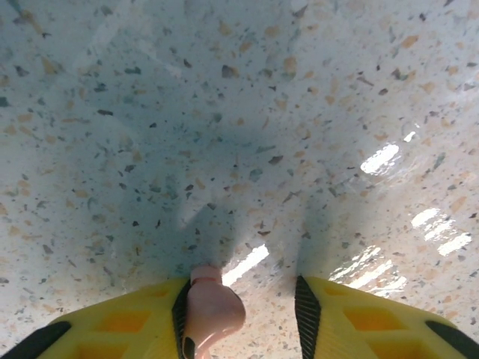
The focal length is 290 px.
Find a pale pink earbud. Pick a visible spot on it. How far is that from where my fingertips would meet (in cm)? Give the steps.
Where the fingertips would meet: pixel (244, 291), depth ≈ 9.3 cm
Pale pink earbud: pixel (215, 310), depth ≈ 7.7 cm
Forward = object depth - fingertip depth = 7.7 - 9.3 = -1.6 cm
Right of the fingertips ≈ -0.8 cm
Down from the fingertips ≈ -0.1 cm
Total distance = √(forward² + right² + down²) = √((-1.6)² + (-0.8)² + (-0.1)²) = 1.8 cm
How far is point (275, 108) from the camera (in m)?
0.071
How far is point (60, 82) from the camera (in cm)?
6.5
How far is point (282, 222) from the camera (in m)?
0.084
